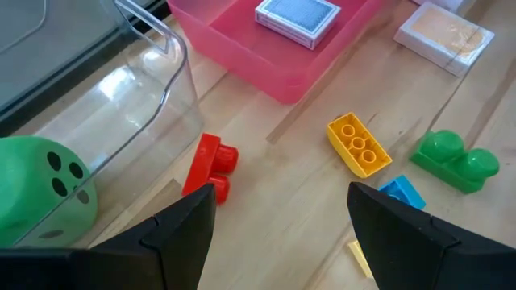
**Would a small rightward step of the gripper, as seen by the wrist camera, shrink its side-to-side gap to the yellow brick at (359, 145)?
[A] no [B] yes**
B

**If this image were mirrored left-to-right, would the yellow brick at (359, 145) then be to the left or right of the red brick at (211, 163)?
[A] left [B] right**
A

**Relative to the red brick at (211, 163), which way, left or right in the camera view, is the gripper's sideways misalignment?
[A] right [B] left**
A

